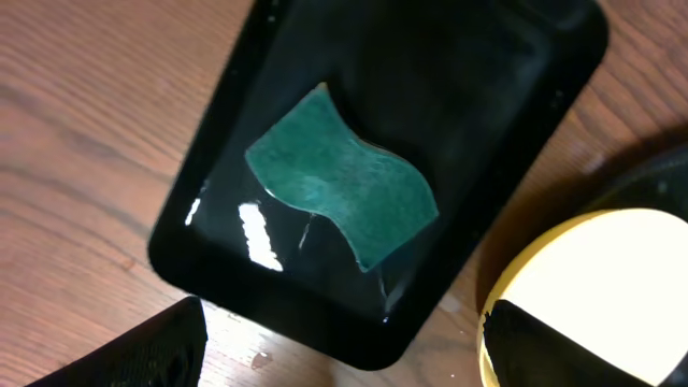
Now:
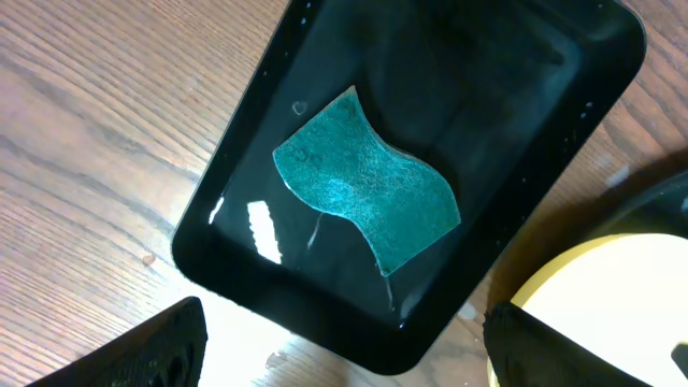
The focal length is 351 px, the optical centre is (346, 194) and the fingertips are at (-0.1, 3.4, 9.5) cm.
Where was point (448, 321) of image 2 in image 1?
[430, 313]
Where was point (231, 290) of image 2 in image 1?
[215, 293]
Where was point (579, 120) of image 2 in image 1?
[551, 108]
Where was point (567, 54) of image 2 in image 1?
[536, 44]
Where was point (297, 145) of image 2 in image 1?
[270, 144]
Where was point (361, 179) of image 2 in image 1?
[335, 175]
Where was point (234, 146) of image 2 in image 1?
[208, 147]
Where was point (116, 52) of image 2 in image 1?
[83, 55]
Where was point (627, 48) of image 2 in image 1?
[592, 36]
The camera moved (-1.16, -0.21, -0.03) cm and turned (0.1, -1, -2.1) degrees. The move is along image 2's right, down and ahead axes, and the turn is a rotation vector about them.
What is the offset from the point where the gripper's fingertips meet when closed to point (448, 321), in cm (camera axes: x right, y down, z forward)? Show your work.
Same point in image 1: (430, 313)
Lens distortion: small
Without the rotation = (430, 313) rotated by (-0.1, 1, 2.1) degrees = (432, 317)
Disparity in x = 432 − 448 = -16 px
Pixels from centre = 432 − 346 = 86 px
Depth = (focal length × move right − pixels from centre × move ahead) ÷ disparity = (351 × (-1.16) − 86 × (-0.03)) ÷ (-16) = (-407.16 − (-2.58)) ÷ (-16) = -404.58 ÷ (-16) = 25.3 cm
Right of the camera ≈ 7.4 cm
Down from the camera ≈ 9.3 cm
From the fingertips = (right, down, depth) − fingertips = (7.4, 9.3, 25.3) − (-0.1, 3.4, 9.5) = (7.5, 5.9, 15.8) cm
Is that point where the fingertips would close? no
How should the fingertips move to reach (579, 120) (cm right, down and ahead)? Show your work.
Same point in image 1: (551, 108)
Lens distortion: small
Without the rotation = (551, 108) rotated by (-0.1, 1, 2.1) degrees = (562, 116)
Disparity in x = 562 − 579 = -17 px
Pixels from centre = 562 − 346 = 216 px
Depth = (focal length × move right − pixels from centre × move ahead) ÷ disparity = (351 × (-1.16) − 216 × (-0.03)) ÷ (-17) = (-407.16 − (-6.48)) ÷ (-17) = -400.68 ÷ (-17) = 23.6 cm
Right of the camera ≈ 15.9 cm
Down from the camera ≈ -5.0 cm
From the fingertips = (right, down, depth) − fingertips = (15.9, -5.0, 23.6) − (-0.1, 3.4, 9.5) = (16.0, -8.4, 14.1) cm
Is that point where the fingertips would close? no
